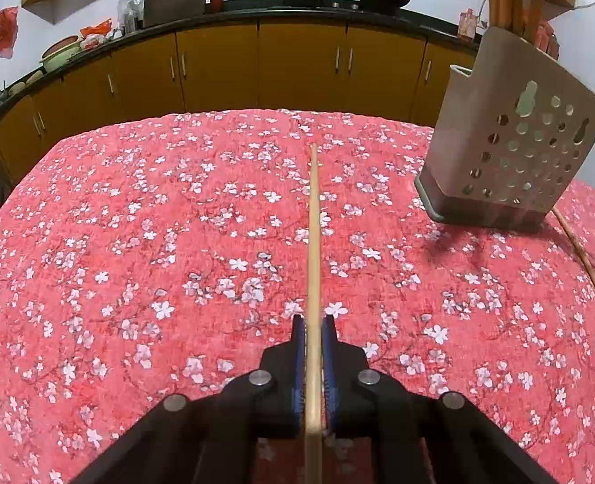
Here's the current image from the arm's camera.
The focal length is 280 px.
Camera distance of the spot at (260, 305) in millimetres? Just the number.
=> 137
At which pixel can you see the beige perforated utensil holder, and how far away, in millimetres?
=> (515, 158), 135 millimetres
What's the range from the camera to the red flowered tablecloth seen at (135, 257) in millimetres? Just the number.
=> 154
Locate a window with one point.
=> Window not found.
Range to the spot at (205, 381) in millimetres? Just the number.
=> 109
